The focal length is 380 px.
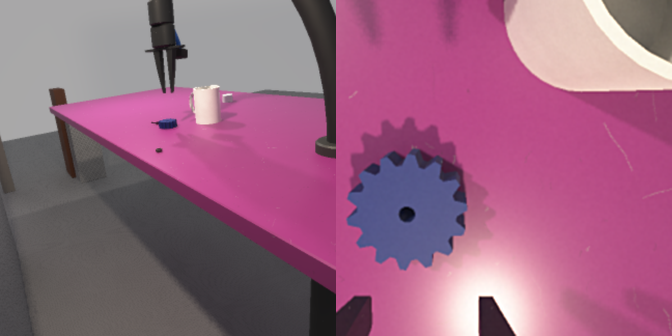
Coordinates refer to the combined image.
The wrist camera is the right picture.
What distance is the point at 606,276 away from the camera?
7.98 inches

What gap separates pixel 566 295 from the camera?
0.202 metres

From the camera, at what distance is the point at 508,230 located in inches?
7.55

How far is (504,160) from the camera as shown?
0.185m

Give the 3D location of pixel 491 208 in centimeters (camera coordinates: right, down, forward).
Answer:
(-0.6, 2.0, 18.9)

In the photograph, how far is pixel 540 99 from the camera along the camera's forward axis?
18.2cm

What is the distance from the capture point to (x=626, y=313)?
208mm

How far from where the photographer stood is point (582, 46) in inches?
3.94

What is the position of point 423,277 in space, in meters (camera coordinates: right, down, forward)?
(-0.041, 0.056, 0.192)

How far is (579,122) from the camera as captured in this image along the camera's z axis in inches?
7.31

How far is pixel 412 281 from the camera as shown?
0.191 m
